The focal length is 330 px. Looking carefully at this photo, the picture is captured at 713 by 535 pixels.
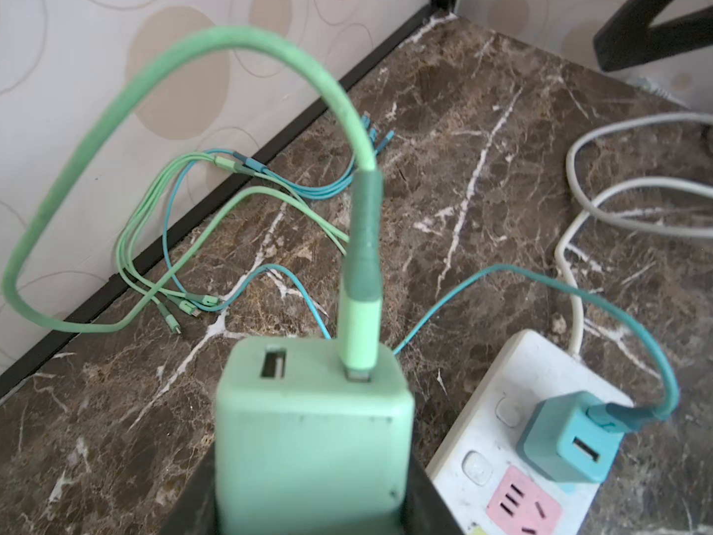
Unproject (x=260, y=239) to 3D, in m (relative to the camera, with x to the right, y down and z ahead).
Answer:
(-0.097, -0.026, 0.323)

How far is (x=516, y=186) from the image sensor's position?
0.363m

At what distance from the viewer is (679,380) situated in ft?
0.956

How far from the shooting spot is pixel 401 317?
0.298 m

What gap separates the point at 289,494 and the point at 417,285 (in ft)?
0.842

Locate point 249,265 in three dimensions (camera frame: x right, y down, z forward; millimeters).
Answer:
(-105, -2, 310)

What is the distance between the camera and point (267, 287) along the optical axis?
302mm

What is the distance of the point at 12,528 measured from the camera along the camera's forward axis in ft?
0.688

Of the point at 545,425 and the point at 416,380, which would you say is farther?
the point at 416,380

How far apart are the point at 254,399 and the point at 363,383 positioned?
22 millimetres

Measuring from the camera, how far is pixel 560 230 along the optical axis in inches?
13.51

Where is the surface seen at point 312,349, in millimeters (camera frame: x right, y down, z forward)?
(-11, 18, 78)

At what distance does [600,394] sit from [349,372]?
0.826ft

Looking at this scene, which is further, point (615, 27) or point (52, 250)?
point (52, 250)

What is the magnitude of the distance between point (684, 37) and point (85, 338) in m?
0.409

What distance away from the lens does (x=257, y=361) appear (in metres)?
0.071

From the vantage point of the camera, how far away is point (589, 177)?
1.215 ft

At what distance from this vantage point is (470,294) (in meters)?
0.310

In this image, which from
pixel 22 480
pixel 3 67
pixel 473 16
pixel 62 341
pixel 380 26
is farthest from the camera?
pixel 473 16

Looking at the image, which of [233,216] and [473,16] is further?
[473,16]

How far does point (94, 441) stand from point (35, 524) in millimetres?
61

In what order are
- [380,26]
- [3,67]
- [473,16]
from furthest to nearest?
[473,16] > [380,26] > [3,67]

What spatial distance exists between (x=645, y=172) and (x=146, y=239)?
50.9cm
